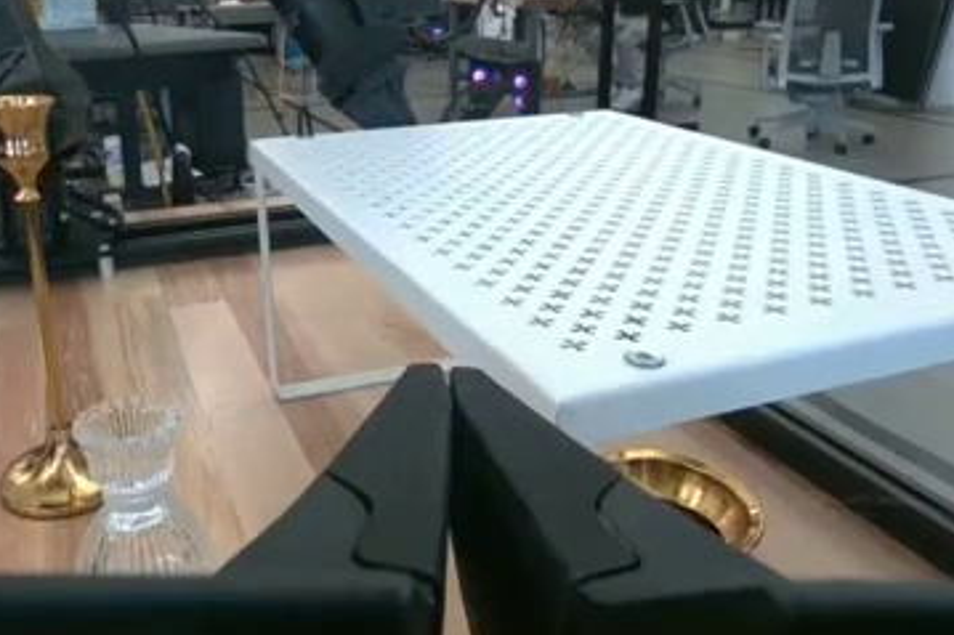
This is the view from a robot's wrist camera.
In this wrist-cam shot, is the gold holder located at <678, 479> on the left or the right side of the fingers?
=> right
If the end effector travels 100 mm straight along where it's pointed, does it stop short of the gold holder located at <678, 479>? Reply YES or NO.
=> YES
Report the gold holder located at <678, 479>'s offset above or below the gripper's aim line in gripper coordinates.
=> down 188 mm
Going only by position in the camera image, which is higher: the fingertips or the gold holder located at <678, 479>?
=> the fingertips
